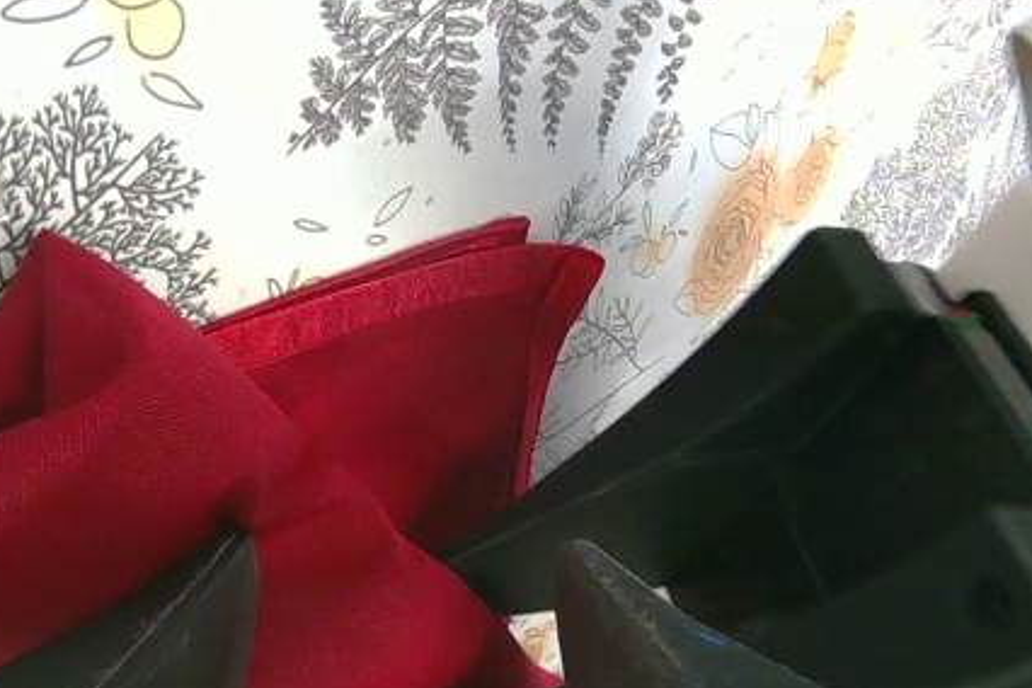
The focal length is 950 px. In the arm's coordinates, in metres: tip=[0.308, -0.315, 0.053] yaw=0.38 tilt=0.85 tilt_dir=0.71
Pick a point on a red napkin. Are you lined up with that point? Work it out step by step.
Red napkin: pixel (350, 420)
Spot straight below the gripper: (341, 518)
Error right in the picture ≈ 0.019 m
Error up in the picture ≈ 0.002 m
Picture right, in the arm's axes = (cos(yaw), sin(yaw)) = (cos(0.38), sin(0.38)) = (0.929, 0.371)
Picture up, in the arm's axes = (-sin(yaw), cos(yaw)) = (-0.371, 0.929)
Move = error right * picture right + error up * picture up = 0.019 * (0.929, 0.371) + 0.002 * (-0.371, 0.929) = (0.017, 0.009) m
New position = tip + move = (0.308, -0.315) + (0.017, 0.009) = (0.325, -0.306) m
Distance to move = sqrt(0.017^2 + 0.009^2) = 0.019 m
Lined up (within 0.02 m)? 0.019 < 0.02, so yes
